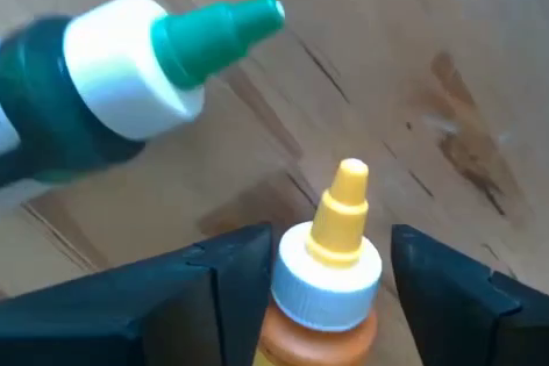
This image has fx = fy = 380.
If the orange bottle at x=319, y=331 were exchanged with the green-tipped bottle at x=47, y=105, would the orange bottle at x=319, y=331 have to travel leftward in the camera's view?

Yes

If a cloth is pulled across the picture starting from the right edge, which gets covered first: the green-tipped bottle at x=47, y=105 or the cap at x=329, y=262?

The cap

